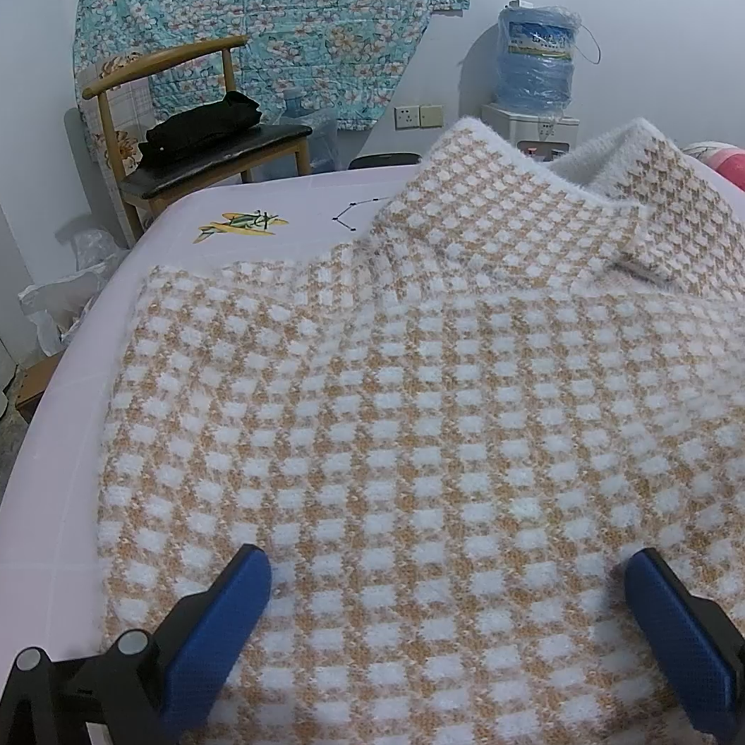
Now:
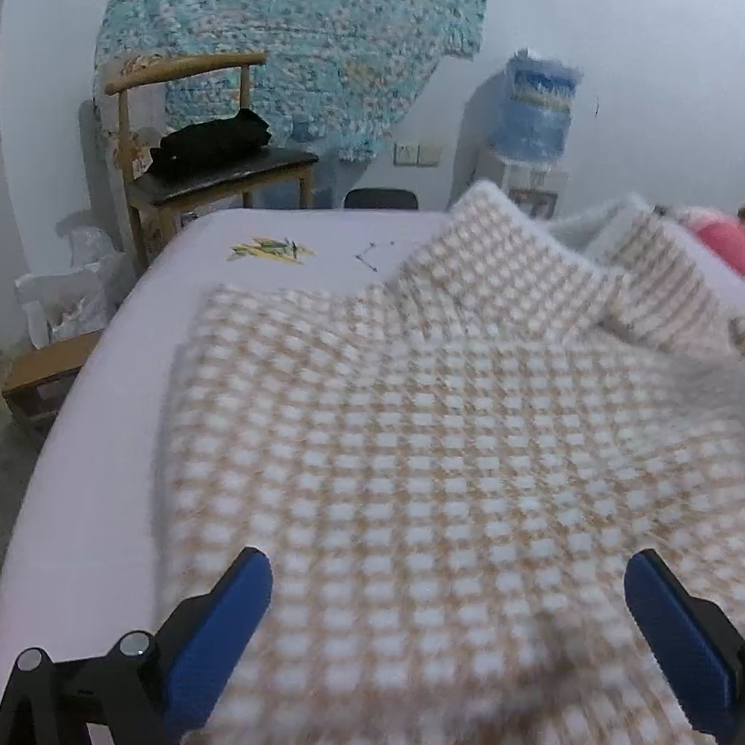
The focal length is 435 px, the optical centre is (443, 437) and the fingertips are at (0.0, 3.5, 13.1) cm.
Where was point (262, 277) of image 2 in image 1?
[224, 254]
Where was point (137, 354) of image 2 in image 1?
[96, 356]
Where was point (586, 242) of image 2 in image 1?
[593, 175]
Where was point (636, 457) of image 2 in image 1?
[667, 437]
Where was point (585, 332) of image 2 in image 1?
[598, 276]
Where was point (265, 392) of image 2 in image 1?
[202, 388]
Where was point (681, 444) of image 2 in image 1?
[723, 415]
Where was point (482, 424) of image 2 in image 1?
[465, 400]
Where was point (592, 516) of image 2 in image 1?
[610, 524]
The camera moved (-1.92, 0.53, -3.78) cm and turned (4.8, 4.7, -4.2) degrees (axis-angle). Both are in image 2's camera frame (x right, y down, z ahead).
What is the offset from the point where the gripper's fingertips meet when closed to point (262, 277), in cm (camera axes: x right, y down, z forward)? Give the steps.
Same point in image 1: (224, 254)
Lens distortion: too large to triangulate
Depth ≈ 26.1 cm
Right of the camera ≈ -12.2 cm
Down from the camera ≈ -10.8 cm
Offset = (right, down, depth) - fingertips = (-12.2, -10.8, 26.1) - (0.0, 3.5, 13.1) = (-12.2, -14.3, 13.0) cm
Between the fingers? no
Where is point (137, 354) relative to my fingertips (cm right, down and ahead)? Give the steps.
Same point in image 1: (96, 356)
Lens distortion: too large to triangulate
Depth ≈ 19.9 cm
Right of the camera ≈ -17.3 cm
Down from the camera ≈ -4.7 cm
Offset = (right, down, depth) - fingertips = (-17.3, -4.7, 19.9) - (0.0, 3.5, 13.1) = (-17.3, -8.2, 6.8) cm
Between the fingers? no
